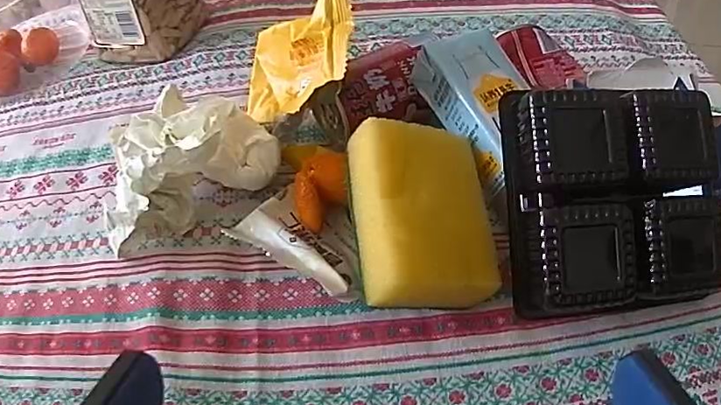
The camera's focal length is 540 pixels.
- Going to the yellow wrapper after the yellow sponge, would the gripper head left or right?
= left
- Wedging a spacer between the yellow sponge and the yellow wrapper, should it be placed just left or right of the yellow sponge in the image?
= left
